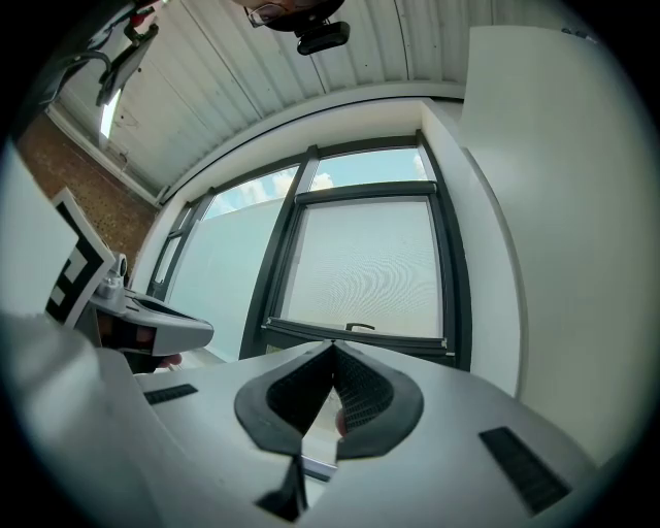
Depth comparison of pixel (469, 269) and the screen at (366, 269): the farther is the screen at (366, 269).
